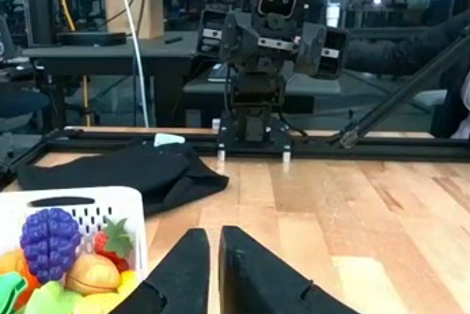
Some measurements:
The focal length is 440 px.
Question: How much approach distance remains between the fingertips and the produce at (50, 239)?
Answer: 22.8 cm

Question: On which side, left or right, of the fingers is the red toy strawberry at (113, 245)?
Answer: Left

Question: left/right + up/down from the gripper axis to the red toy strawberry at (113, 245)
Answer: Left: 6.5 cm; down: 14.0 cm

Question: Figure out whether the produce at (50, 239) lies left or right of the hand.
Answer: Left

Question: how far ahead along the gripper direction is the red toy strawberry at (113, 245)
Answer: 24.7 cm

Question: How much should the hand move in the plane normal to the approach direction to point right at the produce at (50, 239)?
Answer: Left: 11.3 cm; down: 12.4 cm

